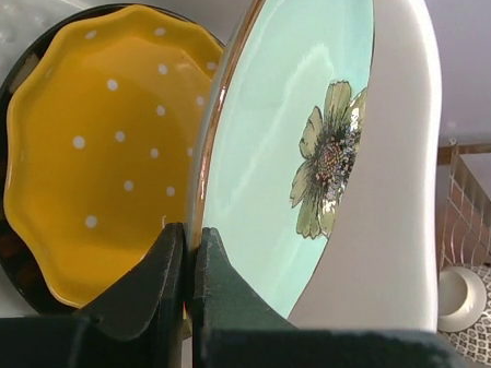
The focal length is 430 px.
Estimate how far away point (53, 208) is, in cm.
22.4
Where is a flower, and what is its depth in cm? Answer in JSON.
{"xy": [330, 140], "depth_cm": 23.2}
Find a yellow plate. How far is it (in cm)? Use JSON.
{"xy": [104, 118], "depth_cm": 25.0}
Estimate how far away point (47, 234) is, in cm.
22.0
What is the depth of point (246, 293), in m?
0.09
